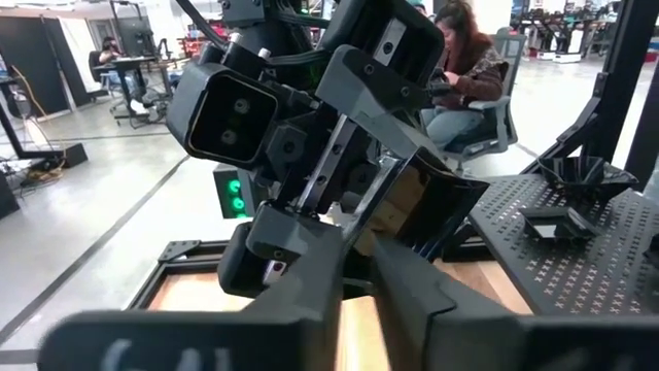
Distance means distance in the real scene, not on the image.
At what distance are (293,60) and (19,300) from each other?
2.455 metres

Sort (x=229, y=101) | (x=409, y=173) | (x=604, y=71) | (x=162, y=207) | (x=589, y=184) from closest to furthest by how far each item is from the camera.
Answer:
1. (x=409, y=173)
2. (x=229, y=101)
3. (x=589, y=184)
4. (x=604, y=71)
5. (x=162, y=207)

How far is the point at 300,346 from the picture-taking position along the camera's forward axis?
0.036m

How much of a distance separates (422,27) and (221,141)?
125 mm

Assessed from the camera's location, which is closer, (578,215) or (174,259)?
(578,215)

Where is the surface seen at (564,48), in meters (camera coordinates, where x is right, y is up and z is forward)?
(3.666, 2.200, 5.196)

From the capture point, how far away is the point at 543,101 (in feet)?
13.978

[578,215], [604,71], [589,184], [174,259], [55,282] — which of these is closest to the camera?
[578,215]

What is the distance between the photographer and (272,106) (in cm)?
19.0

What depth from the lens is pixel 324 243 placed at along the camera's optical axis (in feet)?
0.299

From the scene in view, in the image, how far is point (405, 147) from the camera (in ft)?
0.420

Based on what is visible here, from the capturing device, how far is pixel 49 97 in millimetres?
4805

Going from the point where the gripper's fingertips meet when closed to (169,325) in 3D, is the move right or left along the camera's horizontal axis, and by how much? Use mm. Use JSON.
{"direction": "left", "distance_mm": 27}

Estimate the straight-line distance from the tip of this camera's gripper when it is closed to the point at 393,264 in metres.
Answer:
0.030

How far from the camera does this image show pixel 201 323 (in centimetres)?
3.4

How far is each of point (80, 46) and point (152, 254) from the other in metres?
4.644

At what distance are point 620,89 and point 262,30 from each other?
515 mm

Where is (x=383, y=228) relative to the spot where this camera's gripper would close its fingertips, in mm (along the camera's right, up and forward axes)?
(9, 5, 12)

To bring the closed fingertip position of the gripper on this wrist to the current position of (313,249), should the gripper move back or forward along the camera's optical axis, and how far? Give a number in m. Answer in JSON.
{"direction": "back", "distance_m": 0.023}

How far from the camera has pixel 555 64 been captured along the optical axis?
5.255m

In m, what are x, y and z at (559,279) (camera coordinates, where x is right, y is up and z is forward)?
(0.211, -0.084, 0.307)

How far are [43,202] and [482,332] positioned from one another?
3902mm

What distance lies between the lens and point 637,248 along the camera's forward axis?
1.119 ft

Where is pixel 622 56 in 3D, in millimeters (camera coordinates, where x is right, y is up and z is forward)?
(400, 183, 455)

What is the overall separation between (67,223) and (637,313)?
130.01 inches

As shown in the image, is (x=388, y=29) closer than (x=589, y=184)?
Yes

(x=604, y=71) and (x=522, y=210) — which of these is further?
(x=604, y=71)
